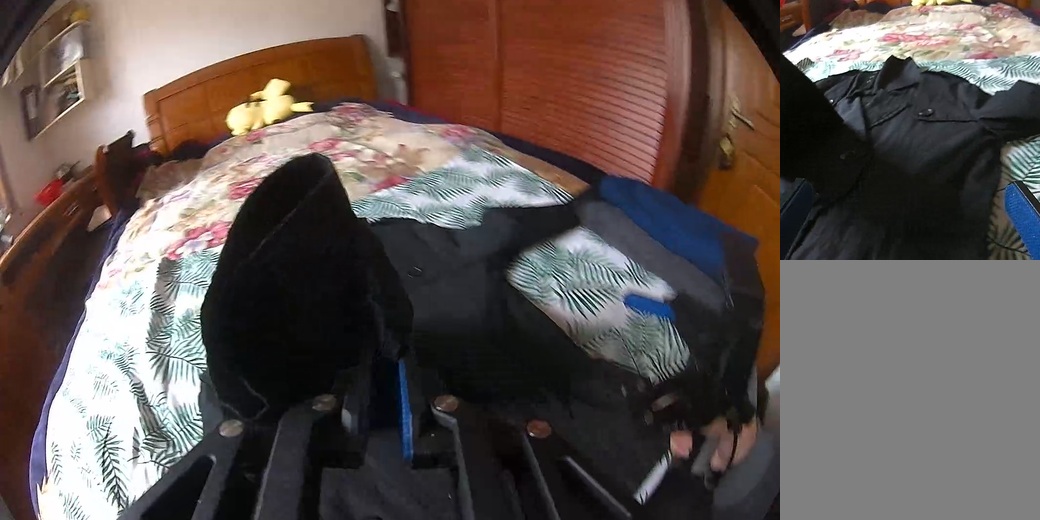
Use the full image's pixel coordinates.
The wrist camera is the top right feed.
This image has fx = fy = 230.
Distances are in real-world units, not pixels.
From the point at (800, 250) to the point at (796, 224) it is 14.5 cm.
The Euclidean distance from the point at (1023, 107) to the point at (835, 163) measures 29.1 cm.
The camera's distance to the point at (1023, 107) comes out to 32.3 cm.
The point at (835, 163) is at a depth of 31.7 cm.
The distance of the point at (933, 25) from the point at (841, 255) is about 126.1 cm.
